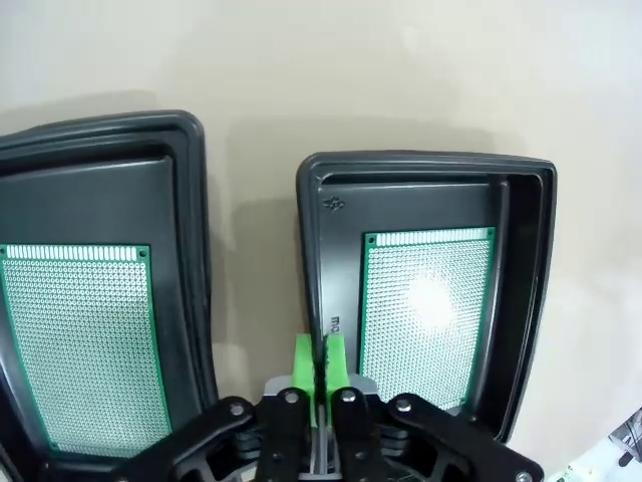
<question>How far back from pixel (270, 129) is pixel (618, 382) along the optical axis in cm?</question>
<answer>17.2 centimeters</answer>
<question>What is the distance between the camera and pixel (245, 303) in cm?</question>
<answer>16.1 centimeters</answer>
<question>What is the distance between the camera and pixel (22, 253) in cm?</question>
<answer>12.3 centimeters</answer>
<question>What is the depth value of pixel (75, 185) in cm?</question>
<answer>12.5 centimeters</answer>
